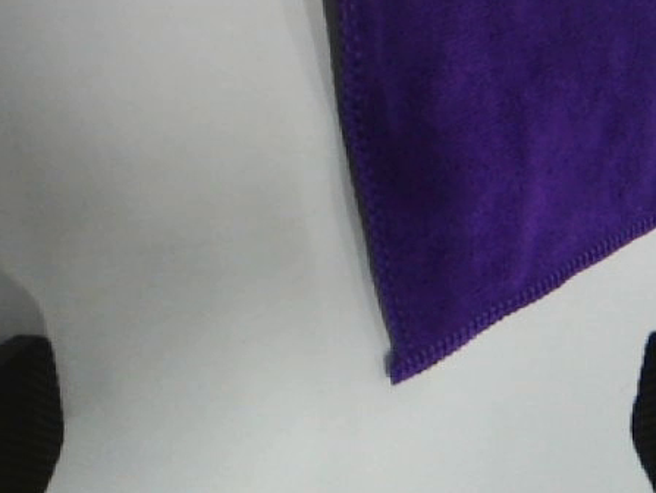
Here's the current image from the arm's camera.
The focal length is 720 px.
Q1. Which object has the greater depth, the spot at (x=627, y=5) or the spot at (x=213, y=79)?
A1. the spot at (x=627, y=5)

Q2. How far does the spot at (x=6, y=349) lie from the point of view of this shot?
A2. roughly 11.1 centimetres

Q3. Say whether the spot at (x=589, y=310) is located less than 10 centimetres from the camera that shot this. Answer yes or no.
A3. no

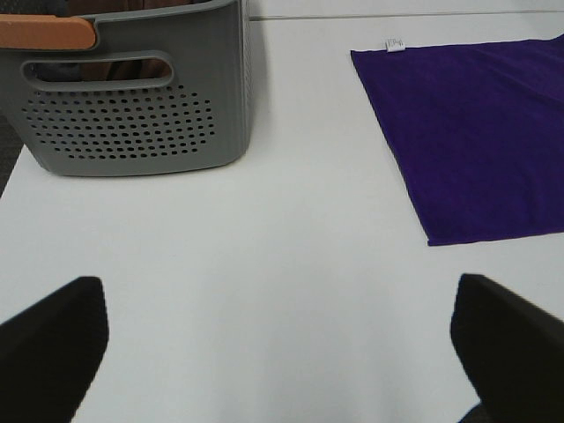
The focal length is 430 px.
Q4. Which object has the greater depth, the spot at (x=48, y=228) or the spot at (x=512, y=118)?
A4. the spot at (x=512, y=118)

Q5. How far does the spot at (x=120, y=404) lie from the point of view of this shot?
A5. roughly 33.3 centimetres

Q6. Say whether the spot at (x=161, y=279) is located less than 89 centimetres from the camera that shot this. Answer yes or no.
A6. yes

